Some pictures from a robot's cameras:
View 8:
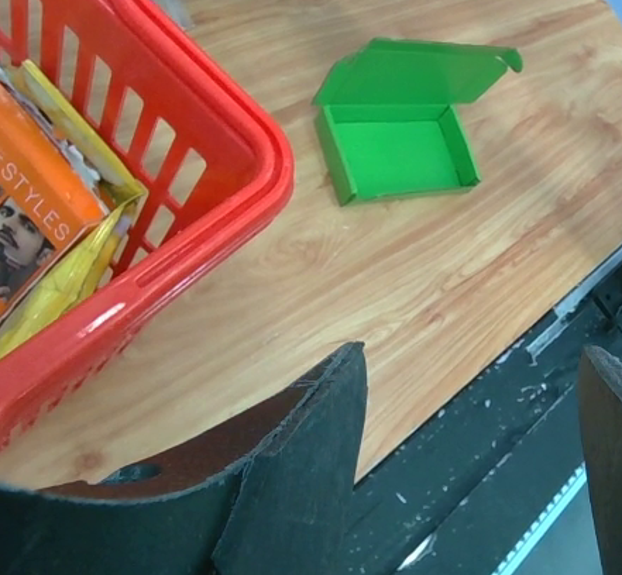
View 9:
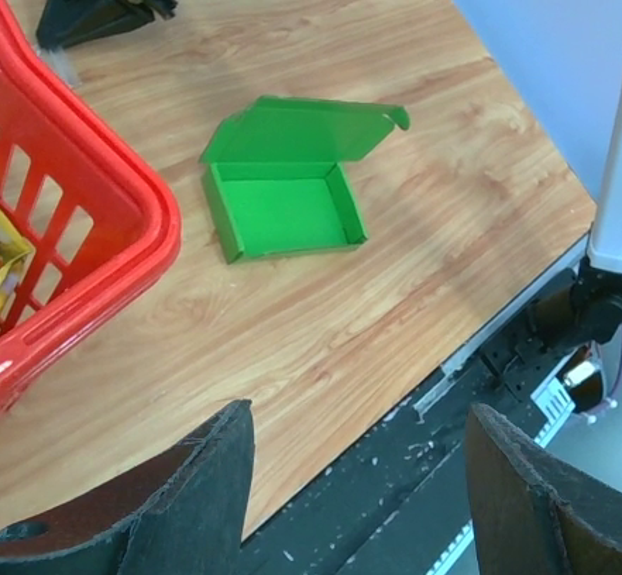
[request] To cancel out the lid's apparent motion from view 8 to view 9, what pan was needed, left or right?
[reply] Left.
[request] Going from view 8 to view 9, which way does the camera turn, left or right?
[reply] Right.
